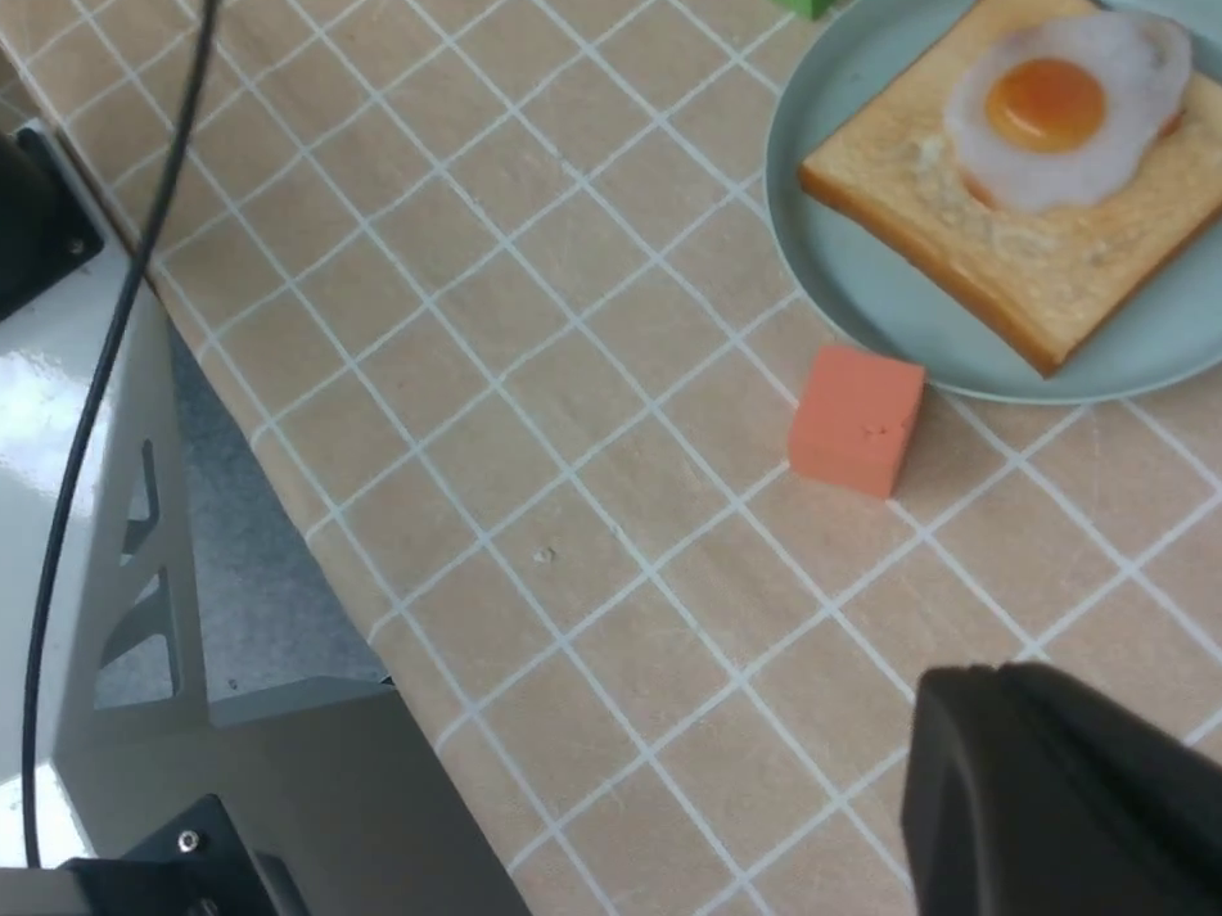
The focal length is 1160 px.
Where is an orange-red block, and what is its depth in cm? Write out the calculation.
Position in the image: (861, 397)
Endpoints: (836, 484), (873, 355)
Size in the image = sqrt((873 - 836)^2 + (484 - 355)^2) = 134 px
True size: about 4.4 cm
Depth = focal length * true size / size in the image = 1160 * 4.4 / 134 = 38.1 cm
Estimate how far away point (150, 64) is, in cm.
54.1
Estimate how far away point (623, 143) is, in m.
0.468
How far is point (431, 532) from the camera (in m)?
0.431
